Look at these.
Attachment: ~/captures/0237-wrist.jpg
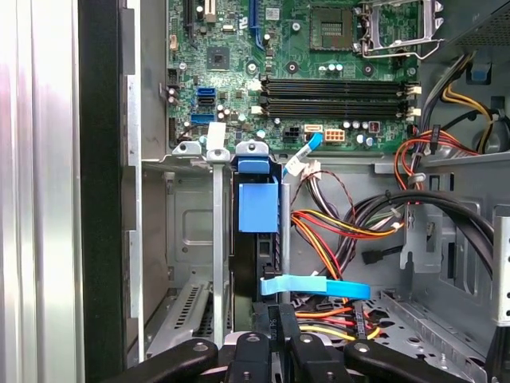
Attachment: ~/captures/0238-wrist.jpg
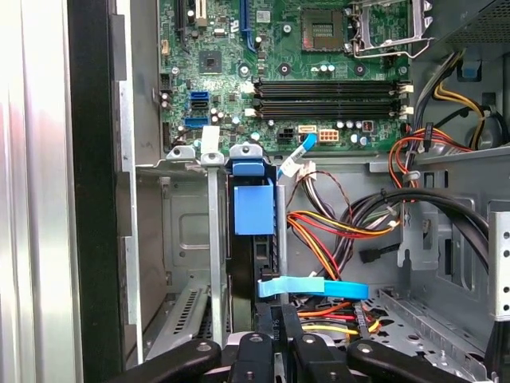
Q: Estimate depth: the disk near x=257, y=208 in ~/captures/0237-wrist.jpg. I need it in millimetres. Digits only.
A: 167
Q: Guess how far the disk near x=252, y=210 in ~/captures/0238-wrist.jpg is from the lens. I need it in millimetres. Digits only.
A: 167
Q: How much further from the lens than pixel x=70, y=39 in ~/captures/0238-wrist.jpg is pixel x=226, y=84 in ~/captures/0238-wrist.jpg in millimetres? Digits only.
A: 159
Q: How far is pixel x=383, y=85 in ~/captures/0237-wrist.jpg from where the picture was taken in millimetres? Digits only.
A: 303
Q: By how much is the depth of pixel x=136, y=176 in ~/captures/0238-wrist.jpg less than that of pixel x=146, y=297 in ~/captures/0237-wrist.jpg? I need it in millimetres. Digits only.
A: 70
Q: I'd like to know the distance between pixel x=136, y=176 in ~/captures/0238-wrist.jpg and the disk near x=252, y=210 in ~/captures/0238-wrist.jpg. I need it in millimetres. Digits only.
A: 63
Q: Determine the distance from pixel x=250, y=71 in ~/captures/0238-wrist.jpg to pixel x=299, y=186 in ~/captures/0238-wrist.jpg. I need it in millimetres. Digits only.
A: 122
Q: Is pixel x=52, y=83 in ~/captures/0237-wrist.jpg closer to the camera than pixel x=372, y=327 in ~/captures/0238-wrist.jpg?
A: no
